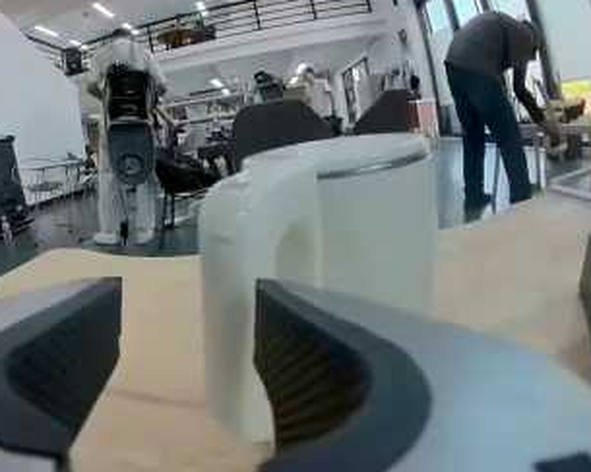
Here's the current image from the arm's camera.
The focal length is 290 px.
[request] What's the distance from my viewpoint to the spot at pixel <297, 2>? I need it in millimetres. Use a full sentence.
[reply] The spot at pixel <297, 2> is at a depth of 4948 mm.
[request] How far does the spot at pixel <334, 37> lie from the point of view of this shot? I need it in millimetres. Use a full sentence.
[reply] In camera coordinates, the spot at pixel <334, 37> has a depth of 5249 mm.
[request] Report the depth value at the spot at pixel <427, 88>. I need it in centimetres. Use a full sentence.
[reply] The camera is separated from the spot at pixel <427, 88> by 478.8 cm.
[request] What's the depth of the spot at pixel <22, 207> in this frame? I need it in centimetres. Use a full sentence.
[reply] The spot at pixel <22, 207> appears at a camera distance of 219.5 cm.
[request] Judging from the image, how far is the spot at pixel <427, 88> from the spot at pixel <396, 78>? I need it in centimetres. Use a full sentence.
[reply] The straight-line distance between the spot at pixel <427, 88> and the spot at pixel <396, 78> is 56.6 cm.
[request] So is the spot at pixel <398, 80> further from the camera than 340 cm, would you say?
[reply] yes
